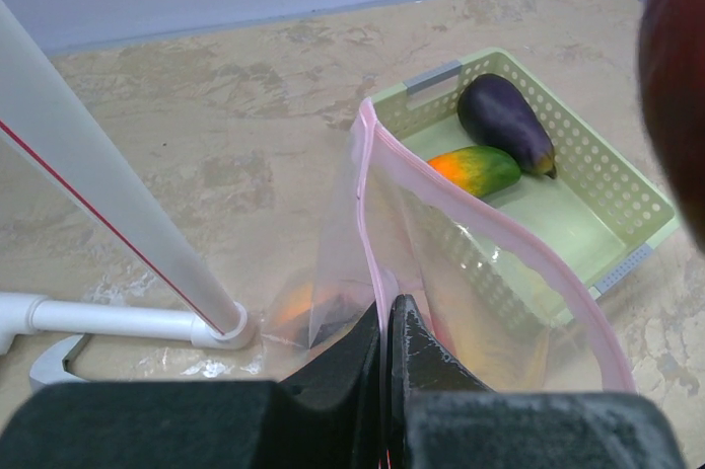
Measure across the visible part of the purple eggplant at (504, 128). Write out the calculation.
Physical span ≈ 13.2 cm
Edges: (472, 82), (536, 174)
Span in pixels = √((536 - 472)² + (174 - 82)²) = 112 px
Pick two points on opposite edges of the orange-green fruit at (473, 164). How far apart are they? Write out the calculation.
Physical span ≈ 5.6 cm
Edges: (467, 146), (484, 195)
Span in pixels = √((484 - 467)² + (195 - 146)²) = 52 px
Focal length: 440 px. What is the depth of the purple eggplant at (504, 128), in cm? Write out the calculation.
Distance = focal length × physical span / span in pixels = 440 × 13.2 / 112 = 51.9 cm
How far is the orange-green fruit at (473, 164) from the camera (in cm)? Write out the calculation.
Distance = focal length × physical span / span in pixels = 440 × 5.6 / 52 = 47.4 cm
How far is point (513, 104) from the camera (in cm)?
50.4
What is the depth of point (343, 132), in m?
0.54
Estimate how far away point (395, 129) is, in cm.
51.3
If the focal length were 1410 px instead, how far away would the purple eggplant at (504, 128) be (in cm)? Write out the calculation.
Distance = focal length × physical span / span in pixels = 1410 × 13.2 / 112 = 166.2 cm
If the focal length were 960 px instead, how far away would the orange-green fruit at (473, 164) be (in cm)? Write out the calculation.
Distance = focal length × physical span / span in pixels = 960 × 5.6 / 52 = 103.4 cm
